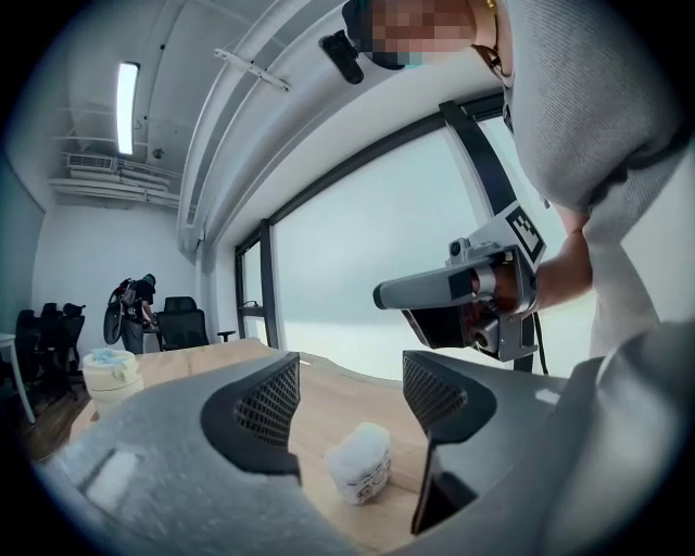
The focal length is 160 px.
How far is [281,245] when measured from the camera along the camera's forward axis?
4.599ft

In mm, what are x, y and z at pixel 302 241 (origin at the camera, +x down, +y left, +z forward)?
(-250, 377, 1222)

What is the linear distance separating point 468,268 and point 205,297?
3219 millimetres

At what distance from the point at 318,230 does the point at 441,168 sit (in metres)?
0.83

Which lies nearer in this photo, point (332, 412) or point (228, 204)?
point (332, 412)

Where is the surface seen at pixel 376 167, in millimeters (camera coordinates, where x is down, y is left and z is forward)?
(-624, -147, 857)

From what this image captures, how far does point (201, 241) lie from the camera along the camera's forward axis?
2.13 meters

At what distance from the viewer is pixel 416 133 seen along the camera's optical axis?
2.219ft

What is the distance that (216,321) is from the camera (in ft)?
5.90

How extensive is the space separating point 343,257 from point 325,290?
0.26 meters

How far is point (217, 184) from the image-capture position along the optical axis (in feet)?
3.51

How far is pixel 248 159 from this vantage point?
37.23 inches

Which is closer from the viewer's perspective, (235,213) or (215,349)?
(215,349)

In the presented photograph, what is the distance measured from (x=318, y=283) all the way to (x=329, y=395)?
0.81 m

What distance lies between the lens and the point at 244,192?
3.903ft

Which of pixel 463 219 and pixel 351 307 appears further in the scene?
pixel 351 307

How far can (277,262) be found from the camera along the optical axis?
4.703 ft

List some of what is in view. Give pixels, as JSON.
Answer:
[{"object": "white cylindrical container", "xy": [110, 375]}]
